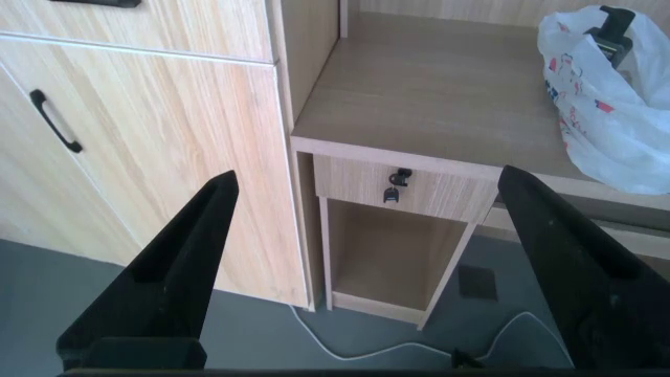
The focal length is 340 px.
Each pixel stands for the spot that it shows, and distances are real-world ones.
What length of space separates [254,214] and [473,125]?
439 millimetres

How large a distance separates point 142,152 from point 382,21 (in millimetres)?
565

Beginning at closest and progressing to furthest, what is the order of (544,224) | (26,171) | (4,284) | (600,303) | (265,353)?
1. (600,303)
2. (544,224)
3. (26,171)
4. (265,353)
5. (4,284)

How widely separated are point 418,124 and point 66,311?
123.9cm

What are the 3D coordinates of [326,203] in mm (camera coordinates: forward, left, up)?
(664, 18, -14)

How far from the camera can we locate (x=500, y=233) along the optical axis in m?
1.205

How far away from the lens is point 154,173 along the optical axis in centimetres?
66.4

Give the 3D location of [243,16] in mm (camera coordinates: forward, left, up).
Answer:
(390, 106, 208)

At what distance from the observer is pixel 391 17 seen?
761 millimetres

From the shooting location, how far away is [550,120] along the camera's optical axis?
539 mm

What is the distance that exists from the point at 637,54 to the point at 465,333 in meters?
0.816

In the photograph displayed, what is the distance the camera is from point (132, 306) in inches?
2.97

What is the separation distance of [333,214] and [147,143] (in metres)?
0.388

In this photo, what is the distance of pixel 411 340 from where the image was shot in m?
1.027

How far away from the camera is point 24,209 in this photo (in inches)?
36.98

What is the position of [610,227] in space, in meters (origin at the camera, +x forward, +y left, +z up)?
(0.530, -0.432, -0.048)

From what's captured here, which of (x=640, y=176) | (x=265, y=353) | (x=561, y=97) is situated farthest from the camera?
(x=265, y=353)

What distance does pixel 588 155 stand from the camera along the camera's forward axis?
1.488 feet

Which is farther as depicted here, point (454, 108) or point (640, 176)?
point (454, 108)

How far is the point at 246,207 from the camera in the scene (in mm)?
683

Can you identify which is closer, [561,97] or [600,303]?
[600,303]

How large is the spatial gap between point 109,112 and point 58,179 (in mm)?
347

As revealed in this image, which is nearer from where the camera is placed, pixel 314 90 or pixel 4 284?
pixel 314 90
